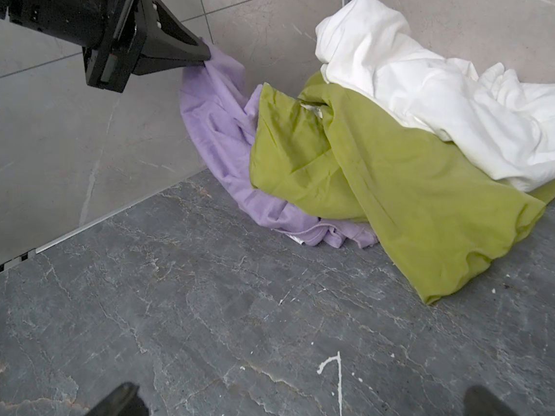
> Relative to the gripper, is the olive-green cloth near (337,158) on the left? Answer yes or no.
No.
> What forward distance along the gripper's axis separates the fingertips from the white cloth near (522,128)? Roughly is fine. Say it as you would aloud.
Two hundred ninety-four millimetres.
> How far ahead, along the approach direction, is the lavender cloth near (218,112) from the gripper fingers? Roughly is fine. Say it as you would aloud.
Two hundred ninety-seven millimetres.
